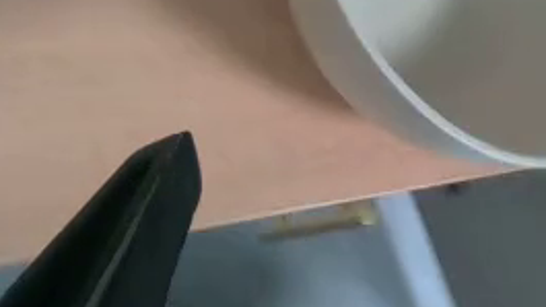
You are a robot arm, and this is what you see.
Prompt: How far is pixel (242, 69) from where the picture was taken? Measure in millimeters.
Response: It's about 219 millimeters away.

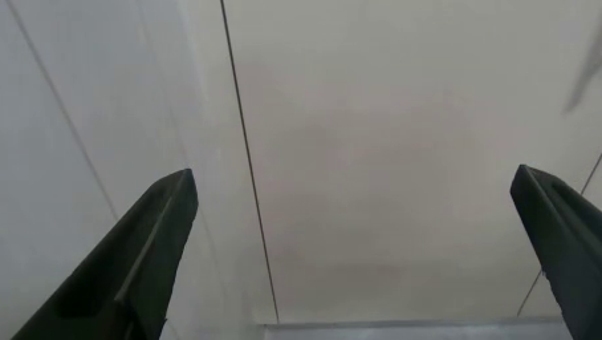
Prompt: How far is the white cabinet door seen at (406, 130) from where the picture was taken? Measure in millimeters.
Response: It's about 452 millimeters away.

